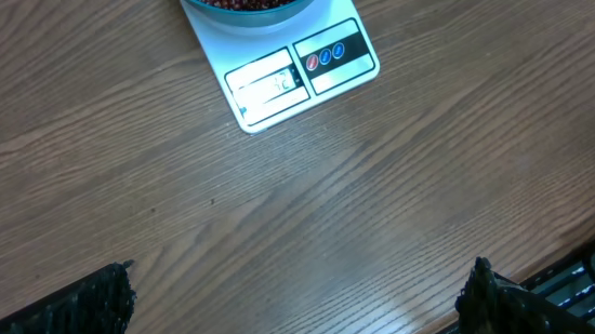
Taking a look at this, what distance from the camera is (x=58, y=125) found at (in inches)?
13.56

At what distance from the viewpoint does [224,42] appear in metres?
0.336

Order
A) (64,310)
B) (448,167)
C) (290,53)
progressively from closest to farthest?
(64,310)
(290,53)
(448,167)

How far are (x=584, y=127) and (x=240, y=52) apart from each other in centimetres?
37.3

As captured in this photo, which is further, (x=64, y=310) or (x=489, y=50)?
(x=489, y=50)

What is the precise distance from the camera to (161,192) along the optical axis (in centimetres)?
34.6

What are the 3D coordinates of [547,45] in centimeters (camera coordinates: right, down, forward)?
(27.4, -13.3, 37.3)

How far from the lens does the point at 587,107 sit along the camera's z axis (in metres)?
0.372

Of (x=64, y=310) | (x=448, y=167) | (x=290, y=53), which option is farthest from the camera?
(x=448, y=167)

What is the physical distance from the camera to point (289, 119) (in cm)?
35.6

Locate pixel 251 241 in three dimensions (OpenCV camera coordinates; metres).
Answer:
(-0.045, 0.073, 0.348)

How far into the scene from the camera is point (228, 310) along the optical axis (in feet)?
1.125

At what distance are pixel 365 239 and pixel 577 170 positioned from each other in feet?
0.795

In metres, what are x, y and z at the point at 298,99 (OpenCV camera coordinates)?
(0.001, -0.065, 0.342)

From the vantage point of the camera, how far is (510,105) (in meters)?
0.368

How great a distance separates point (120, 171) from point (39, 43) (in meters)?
0.152

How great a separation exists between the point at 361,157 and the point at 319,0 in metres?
0.160

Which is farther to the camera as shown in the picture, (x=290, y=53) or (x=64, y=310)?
(x=290, y=53)

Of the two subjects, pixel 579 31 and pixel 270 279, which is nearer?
pixel 270 279

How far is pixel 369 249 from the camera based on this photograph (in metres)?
0.353

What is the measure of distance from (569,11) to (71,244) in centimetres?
57.5

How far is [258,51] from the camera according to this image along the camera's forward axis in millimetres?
337

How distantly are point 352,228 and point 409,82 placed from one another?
0.534 feet
